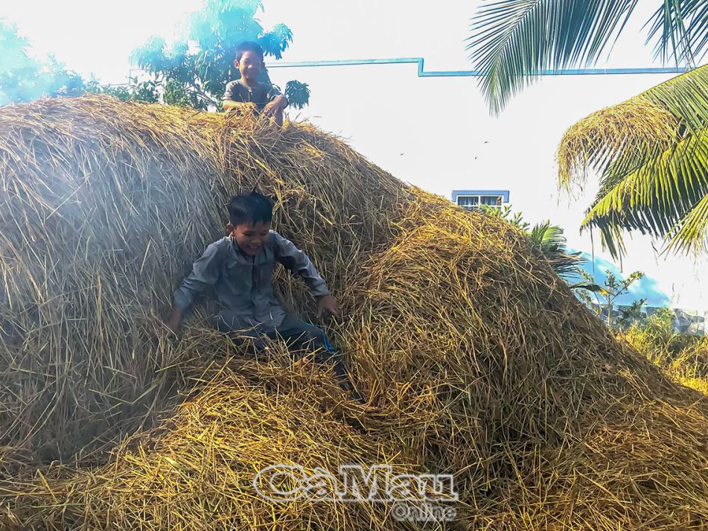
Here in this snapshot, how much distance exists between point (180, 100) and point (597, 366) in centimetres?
766

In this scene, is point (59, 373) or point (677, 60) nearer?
point (59, 373)

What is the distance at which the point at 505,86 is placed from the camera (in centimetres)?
495

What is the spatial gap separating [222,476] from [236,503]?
0.12 m

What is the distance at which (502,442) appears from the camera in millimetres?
2441

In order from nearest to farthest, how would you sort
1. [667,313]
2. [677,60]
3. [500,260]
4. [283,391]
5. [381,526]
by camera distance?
[381,526], [283,391], [500,260], [677,60], [667,313]

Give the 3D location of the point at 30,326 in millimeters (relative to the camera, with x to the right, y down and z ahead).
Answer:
(-1228, 232, 2100)

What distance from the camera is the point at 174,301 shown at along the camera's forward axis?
97.8 inches

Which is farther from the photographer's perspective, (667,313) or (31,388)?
(667,313)

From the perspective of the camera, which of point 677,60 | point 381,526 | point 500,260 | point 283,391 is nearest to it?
point 381,526

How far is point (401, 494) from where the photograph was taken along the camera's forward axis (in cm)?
202

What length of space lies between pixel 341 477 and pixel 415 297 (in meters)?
0.99

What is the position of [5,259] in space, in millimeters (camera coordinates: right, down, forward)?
(-1337, -23, 2126)

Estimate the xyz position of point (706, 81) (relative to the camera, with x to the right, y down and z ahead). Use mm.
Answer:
(2659, -1385, 4155)

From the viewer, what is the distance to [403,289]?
8.92 ft

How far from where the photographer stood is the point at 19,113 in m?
2.61

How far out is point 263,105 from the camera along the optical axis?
3961mm

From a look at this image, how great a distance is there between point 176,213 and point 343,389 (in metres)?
1.16

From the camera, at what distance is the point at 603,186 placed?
235 inches

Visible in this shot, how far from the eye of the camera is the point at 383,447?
2181 millimetres

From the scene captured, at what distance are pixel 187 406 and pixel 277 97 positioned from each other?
2.19 metres

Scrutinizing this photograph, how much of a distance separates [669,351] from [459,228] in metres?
4.63

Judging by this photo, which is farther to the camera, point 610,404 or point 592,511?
point 610,404
